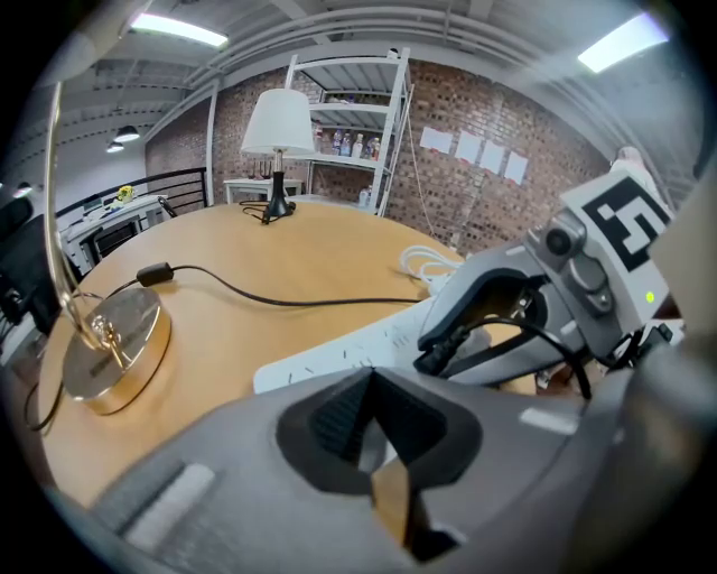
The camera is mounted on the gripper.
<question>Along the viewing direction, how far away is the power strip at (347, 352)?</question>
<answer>12.3 cm</answer>
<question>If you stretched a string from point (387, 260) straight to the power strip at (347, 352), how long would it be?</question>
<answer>23.7 cm</answer>
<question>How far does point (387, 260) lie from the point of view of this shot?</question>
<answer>32.9 cm</answer>
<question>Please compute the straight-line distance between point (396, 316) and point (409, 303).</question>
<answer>7.9 cm</answer>
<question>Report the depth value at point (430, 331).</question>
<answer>10.7 cm</answer>
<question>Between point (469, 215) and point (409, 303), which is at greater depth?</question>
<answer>point (469, 215)</answer>
